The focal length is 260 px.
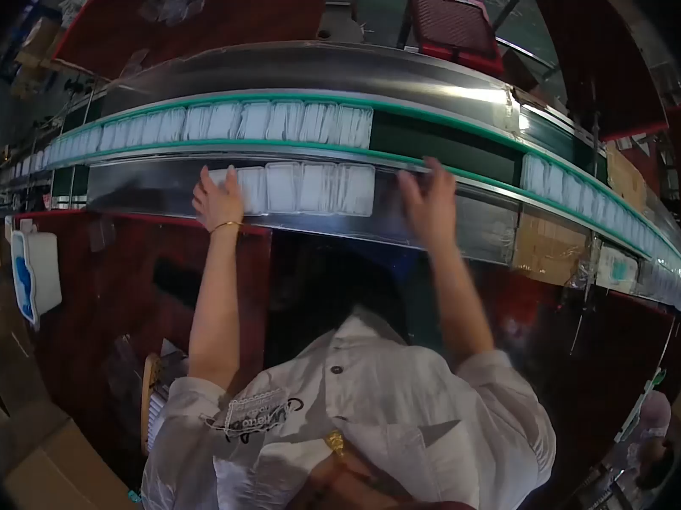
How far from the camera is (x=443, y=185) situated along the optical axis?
34.5 cm

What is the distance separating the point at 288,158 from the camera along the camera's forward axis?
15.96 inches

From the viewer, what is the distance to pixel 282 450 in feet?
0.459

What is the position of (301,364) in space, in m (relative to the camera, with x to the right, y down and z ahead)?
(-0.044, 0.125, 0.278)

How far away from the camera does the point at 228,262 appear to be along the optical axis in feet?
1.143

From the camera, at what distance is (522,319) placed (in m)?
0.611

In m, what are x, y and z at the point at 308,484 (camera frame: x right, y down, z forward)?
(-0.021, 0.162, 0.130)

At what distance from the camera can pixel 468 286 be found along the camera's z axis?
0.334 meters

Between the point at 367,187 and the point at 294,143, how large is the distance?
0.140 metres

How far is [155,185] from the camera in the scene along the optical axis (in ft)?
1.422

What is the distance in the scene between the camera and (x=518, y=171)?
404 millimetres

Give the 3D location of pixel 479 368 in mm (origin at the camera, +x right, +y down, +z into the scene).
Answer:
(170, 134, 262)

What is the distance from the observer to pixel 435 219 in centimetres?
34.0

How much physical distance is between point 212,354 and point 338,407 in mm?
192

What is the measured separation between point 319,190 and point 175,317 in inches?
18.20
